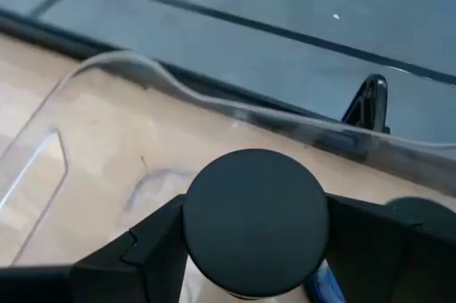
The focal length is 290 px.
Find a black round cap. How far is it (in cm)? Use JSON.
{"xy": [257, 216], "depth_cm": 8.7}
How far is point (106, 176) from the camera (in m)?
0.234
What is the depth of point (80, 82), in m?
0.282
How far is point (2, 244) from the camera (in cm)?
20.5
